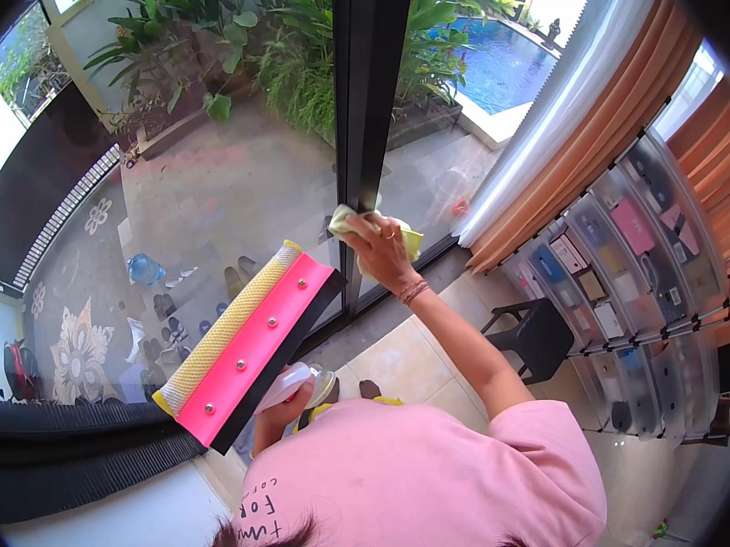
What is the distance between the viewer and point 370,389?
4.149 feet

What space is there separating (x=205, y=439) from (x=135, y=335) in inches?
92.42

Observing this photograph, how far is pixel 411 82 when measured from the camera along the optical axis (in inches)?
79.25

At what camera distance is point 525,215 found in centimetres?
103.4

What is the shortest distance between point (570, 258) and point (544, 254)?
5.94 inches

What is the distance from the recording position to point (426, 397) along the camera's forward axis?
50.25 inches

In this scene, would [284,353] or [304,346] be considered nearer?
[284,353]

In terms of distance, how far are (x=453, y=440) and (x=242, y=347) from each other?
227 mm

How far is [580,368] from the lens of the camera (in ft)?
4.013

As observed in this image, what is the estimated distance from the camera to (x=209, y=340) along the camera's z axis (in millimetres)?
246

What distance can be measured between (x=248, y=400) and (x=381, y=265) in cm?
28.8

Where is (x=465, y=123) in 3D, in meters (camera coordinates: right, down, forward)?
(0.986, -1.456, 2.317)

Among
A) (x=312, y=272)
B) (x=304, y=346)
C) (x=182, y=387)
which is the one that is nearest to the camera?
(x=182, y=387)

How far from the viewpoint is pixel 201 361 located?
232 mm

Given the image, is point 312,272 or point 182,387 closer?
point 182,387

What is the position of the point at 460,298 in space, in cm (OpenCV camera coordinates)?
(51.2, 12.9, 143.9)

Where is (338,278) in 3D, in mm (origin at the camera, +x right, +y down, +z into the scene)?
(-31, 6, 336)

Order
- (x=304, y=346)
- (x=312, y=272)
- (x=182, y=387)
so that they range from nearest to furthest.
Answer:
1. (x=182, y=387)
2. (x=312, y=272)
3. (x=304, y=346)

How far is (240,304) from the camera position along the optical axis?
0.902 feet

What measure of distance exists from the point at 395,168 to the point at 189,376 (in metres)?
2.313

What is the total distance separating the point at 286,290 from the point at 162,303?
6.723ft

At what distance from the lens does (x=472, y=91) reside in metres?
2.634

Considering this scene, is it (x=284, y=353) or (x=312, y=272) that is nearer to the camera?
(x=284, y=353)
